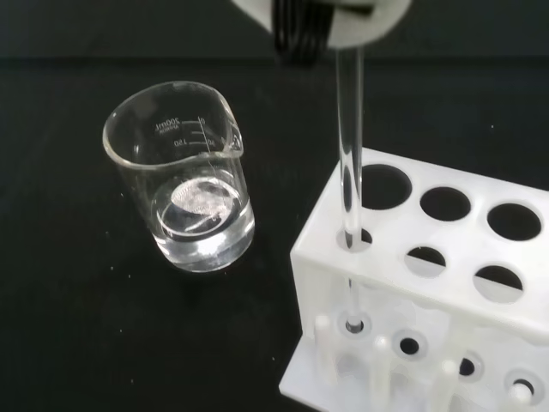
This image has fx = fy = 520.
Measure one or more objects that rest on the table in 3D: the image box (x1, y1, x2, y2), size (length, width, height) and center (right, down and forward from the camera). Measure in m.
- clear glass beaker: [103, 82, 255, 272], [0.066, 0.065, 0.100], [-0.050, -0.013, 0.311] m

